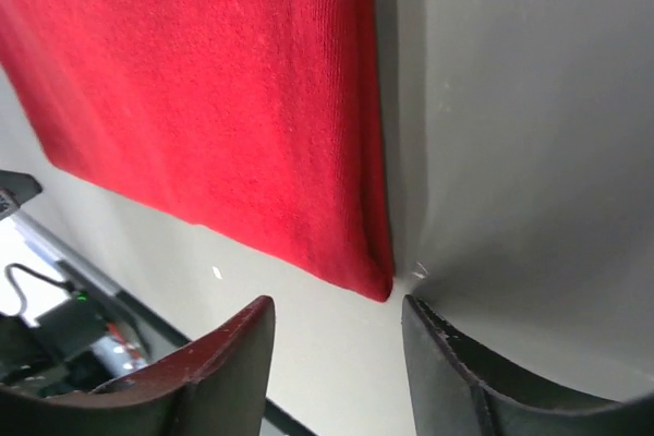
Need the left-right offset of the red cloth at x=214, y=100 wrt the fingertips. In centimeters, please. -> 4 centimeters to the left
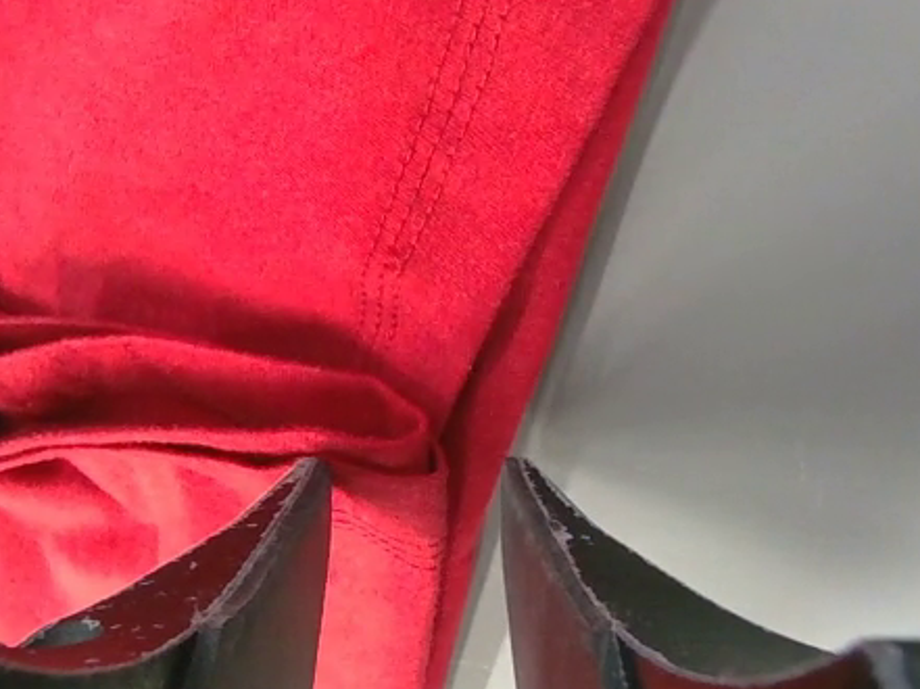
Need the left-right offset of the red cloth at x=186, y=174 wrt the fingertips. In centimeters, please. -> 4 centimeters to the left
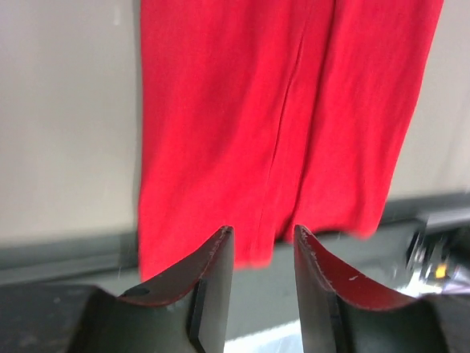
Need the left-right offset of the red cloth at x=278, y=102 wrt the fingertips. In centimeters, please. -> 1 centimeter to the right
